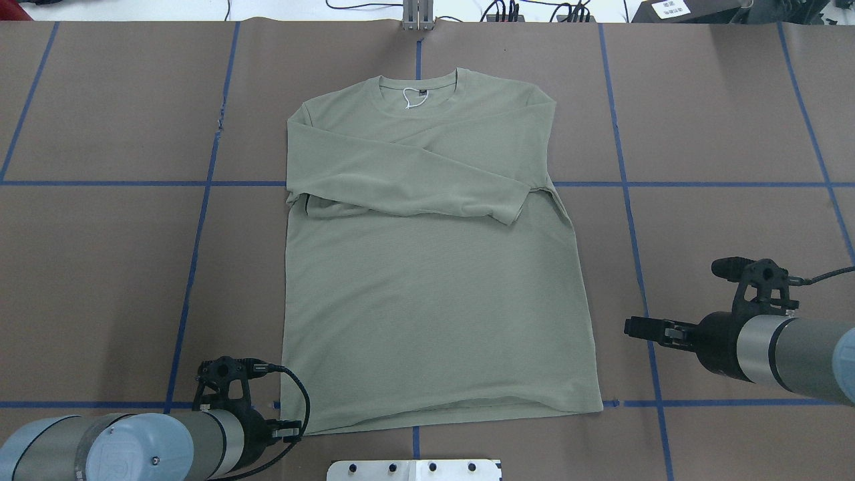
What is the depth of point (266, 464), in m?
0.717
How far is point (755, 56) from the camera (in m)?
1.021
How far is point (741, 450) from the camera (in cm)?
73.7
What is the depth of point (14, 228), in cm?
85.6
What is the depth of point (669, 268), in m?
0.847
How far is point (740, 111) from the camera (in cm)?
97.5
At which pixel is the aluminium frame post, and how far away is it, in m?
(417, 14), 0.990 m
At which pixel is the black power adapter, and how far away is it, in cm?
(648, 11), 111.4 cm
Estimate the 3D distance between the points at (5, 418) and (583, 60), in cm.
123.9
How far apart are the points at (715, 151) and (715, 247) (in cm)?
20.9
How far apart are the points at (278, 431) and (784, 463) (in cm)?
77.4
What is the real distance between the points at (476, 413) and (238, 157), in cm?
65.2
